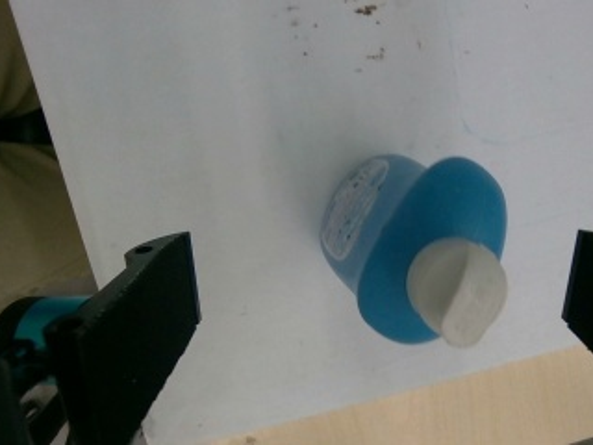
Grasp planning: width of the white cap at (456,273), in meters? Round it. It's about 0.03 meters across.
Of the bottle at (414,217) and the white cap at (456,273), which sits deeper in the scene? I think the bottle.
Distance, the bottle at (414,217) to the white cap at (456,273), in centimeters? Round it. Approximately 3 centimeters.
